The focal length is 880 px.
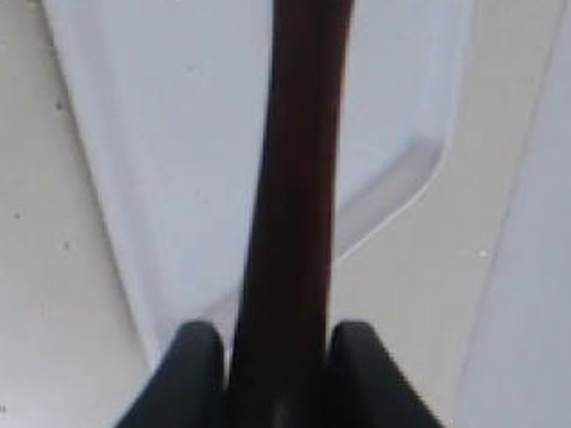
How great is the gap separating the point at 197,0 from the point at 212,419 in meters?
0.203

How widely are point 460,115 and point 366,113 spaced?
98 millimetres

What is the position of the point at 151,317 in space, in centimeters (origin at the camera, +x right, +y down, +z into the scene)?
(-5.2, 4.0, 34.6)

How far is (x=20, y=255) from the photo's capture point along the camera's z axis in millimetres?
285

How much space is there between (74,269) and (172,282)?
2.15 inches

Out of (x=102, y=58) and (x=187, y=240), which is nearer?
(x=102, y=58)

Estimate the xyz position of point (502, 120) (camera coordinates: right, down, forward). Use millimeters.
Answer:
(126, -54, 513)

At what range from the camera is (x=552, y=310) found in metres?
0.636

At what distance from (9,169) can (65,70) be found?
0.036 meters

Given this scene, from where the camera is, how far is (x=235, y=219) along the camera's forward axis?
0.363 m

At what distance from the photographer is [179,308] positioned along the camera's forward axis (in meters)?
0.370

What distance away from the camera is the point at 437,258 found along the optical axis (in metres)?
0.561

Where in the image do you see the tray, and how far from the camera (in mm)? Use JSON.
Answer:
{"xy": [169, 65], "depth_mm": 282}

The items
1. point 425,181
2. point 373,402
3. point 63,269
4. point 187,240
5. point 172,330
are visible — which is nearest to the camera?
point 373,402

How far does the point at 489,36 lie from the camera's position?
44.2cm

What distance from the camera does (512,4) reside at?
0.440 m

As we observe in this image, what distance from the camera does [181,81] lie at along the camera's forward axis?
0.955ft

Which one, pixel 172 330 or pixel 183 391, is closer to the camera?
pixel 183 391

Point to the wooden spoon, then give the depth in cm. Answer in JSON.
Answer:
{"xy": [299, 120], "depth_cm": 10.4}
